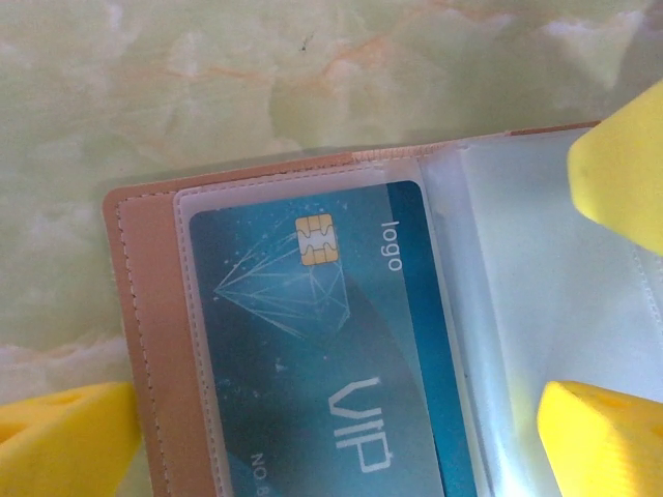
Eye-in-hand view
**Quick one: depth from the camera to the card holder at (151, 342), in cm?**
9.0 centimeters.

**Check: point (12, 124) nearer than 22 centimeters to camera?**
Yep.

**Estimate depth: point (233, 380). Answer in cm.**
8.9 centimeters.

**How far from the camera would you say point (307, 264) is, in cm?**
9.3 centimeters.

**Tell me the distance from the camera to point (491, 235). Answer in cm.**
9.5 centimeters.

